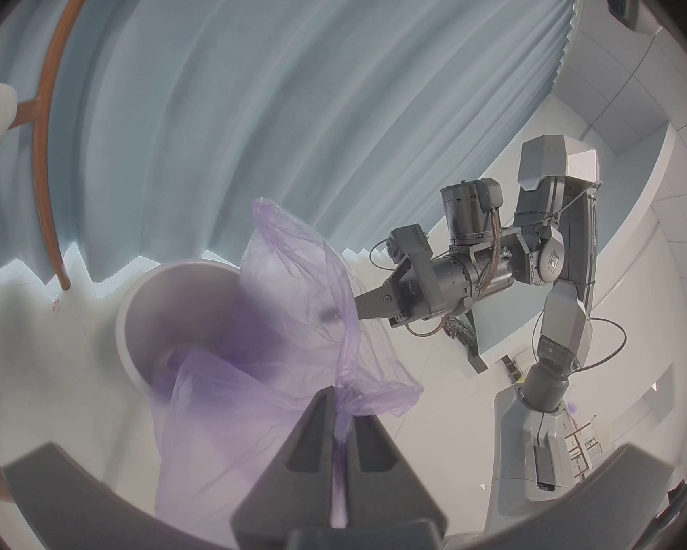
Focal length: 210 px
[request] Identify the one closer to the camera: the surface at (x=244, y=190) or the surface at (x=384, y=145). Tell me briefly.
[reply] Should be the surface at (x=244, y=190).
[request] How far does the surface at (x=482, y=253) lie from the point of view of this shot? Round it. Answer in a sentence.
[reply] It's roughly 21 cm from the lens.
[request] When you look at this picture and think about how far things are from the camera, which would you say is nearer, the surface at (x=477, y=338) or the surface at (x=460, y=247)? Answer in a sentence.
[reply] The surface at (x=460, y=247) sits closer.
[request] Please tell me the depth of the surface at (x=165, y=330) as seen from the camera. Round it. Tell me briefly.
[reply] About 29 cm from the camera.
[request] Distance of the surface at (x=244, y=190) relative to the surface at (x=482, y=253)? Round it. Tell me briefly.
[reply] Looks like 51 cm.
